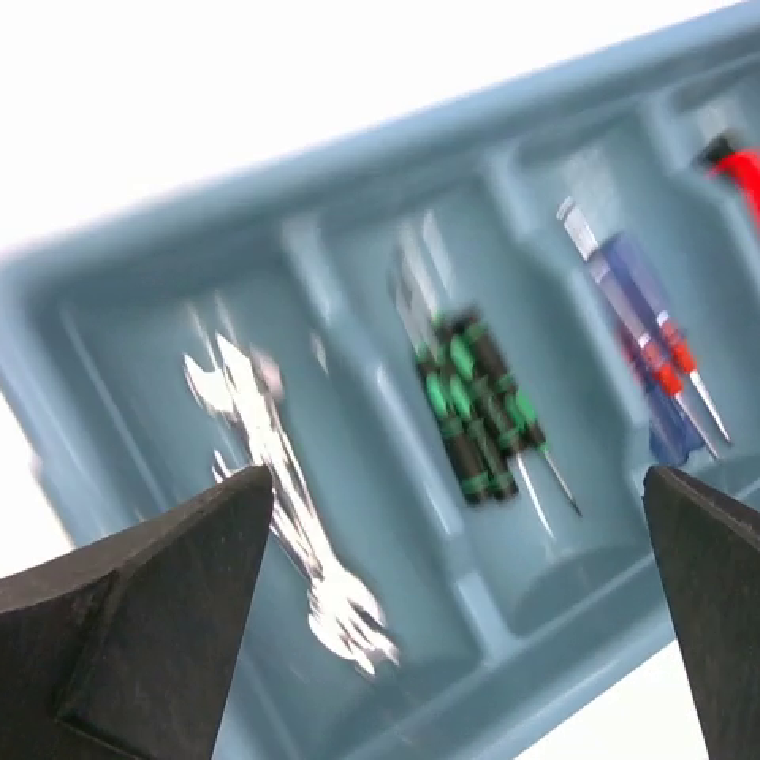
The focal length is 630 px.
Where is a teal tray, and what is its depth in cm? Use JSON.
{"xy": [521, 613], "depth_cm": 35.4}
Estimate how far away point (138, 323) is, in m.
0.31
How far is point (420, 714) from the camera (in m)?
0.31
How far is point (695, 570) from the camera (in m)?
0.12
